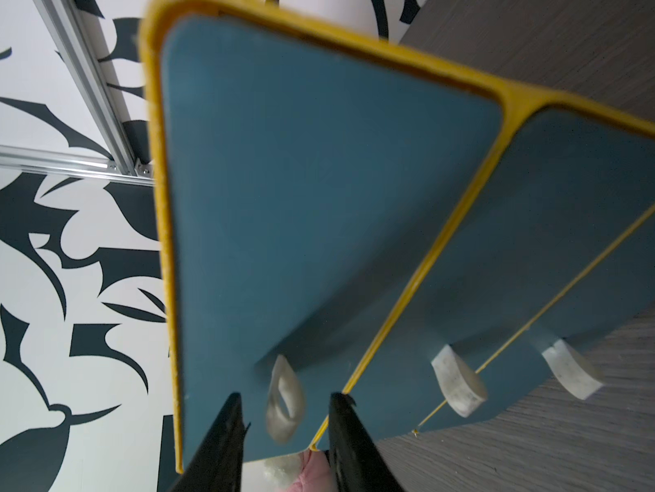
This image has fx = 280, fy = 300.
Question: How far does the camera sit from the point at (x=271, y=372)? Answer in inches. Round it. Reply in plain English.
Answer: 4 in or so.

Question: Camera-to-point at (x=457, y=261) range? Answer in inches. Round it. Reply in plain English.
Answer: The camera is 3 in from the point at (x=457, y=261).

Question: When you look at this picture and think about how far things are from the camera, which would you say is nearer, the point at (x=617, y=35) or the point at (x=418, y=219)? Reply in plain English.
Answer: Pretty sure it's the point at (x=418, y=219).

